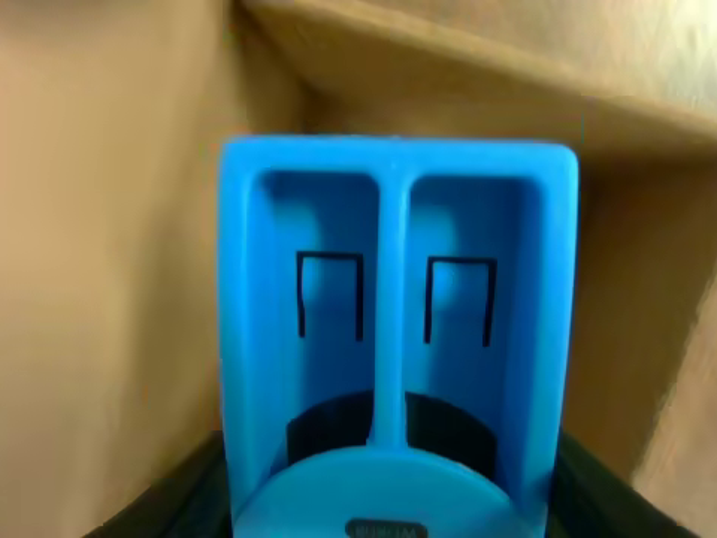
depth at the dispenser located at [399, 299] (cm)	7
the point at [710, 103] vs the point at [417, 157] farther	point at [710, 103]
lens-to-point at [214, 492] distance (cm)	7
the point at [496, 492] distance from lens (cm)	7
the point at [662, 257] z distance from camera (cm)	14
lens-to-point at [459, 369] distance (cm)	8
